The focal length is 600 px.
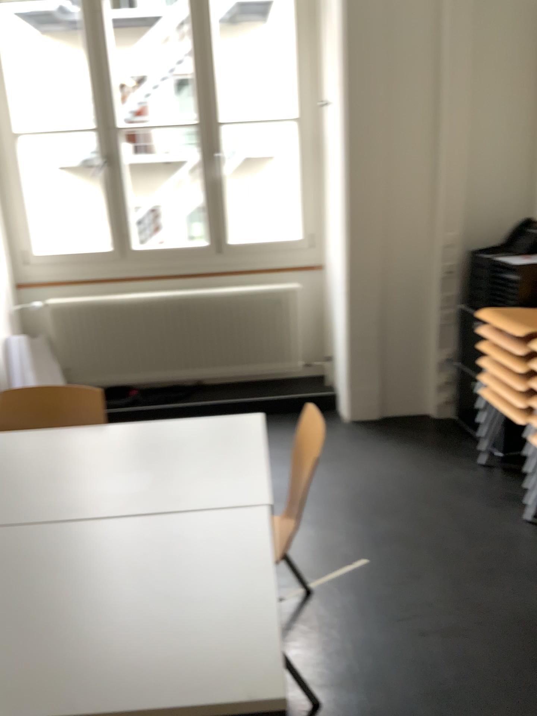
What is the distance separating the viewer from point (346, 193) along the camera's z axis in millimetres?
3369

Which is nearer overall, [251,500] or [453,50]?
[251,500]

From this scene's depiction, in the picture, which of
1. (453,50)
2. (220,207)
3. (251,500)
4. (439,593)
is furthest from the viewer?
(220,207)

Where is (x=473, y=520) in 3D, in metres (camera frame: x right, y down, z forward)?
(0.92, 0.77, 2.71)

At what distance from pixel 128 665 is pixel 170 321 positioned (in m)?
2.98

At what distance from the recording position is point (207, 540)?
4.75ft

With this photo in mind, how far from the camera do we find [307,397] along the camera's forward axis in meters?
3.93

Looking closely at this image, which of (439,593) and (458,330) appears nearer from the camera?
(439,593)

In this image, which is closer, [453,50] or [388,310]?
[453,50]

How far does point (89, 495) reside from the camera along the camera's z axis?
1681 millimetres

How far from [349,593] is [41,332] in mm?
2620

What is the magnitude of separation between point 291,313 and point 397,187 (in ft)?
3.56

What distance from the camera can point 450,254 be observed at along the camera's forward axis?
355 cm

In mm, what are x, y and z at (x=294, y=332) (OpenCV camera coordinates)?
(178, -117, 4070)

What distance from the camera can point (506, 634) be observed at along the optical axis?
6.80 feet

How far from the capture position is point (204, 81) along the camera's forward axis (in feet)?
12.0

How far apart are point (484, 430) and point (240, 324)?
1684 millimetres

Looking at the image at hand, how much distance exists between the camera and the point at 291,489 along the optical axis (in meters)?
2.02

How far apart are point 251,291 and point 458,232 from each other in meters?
1.33

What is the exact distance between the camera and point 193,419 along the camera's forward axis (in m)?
2.14

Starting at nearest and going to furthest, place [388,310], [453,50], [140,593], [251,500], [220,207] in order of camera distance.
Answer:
[140,593], [251,500], [453,50], [388,310], [220,207]

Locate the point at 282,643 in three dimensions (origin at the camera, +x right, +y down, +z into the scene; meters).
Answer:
(0.05, 1.02, 2.09)

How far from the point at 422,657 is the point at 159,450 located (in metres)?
1.11
